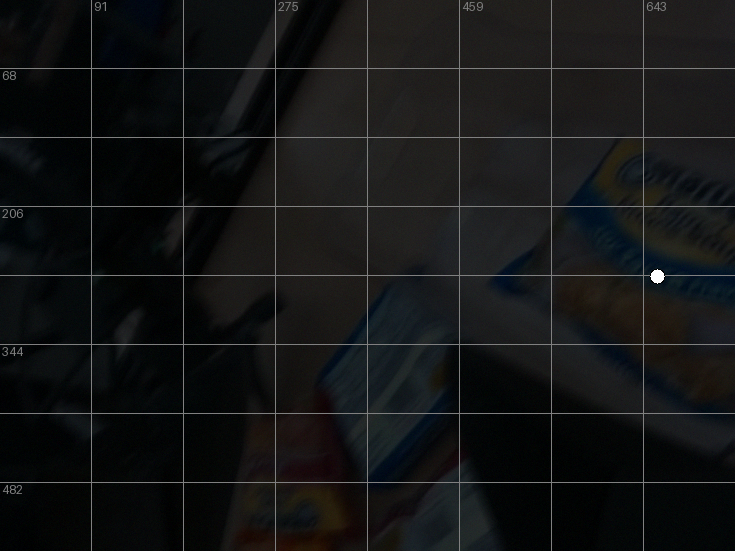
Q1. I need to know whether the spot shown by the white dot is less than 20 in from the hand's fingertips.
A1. yes

